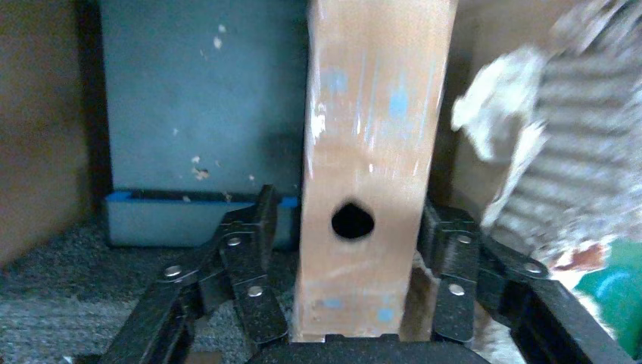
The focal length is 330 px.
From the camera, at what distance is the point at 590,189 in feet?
0.351

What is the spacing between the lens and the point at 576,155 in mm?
110

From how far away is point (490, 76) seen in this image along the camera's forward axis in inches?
4.94

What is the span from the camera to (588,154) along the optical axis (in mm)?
107

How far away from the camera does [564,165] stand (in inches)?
4.47

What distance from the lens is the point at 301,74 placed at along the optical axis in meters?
0.204

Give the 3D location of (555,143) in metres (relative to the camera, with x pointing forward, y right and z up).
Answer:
(0.116, 0.082, 0.015)

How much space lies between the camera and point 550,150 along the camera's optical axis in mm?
117

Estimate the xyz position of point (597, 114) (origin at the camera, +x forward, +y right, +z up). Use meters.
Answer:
(0.104, 0.087, 0.023)

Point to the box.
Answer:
[371, 151]

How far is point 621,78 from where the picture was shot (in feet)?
0.323
